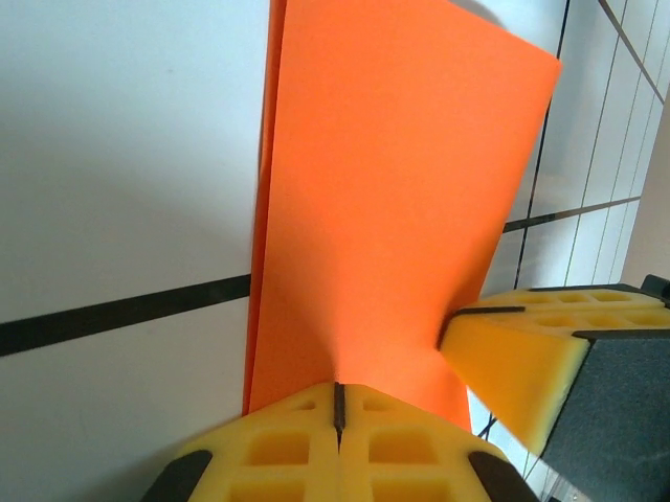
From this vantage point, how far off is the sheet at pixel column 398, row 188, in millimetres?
About 87 millimetres.
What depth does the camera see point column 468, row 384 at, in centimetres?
About 12 centimetres.
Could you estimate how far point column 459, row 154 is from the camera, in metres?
About 0.10 metres.
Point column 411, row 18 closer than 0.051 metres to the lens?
Nope.
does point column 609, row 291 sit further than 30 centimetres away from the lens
Nope.
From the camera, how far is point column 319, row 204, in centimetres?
About 7 centimetres.
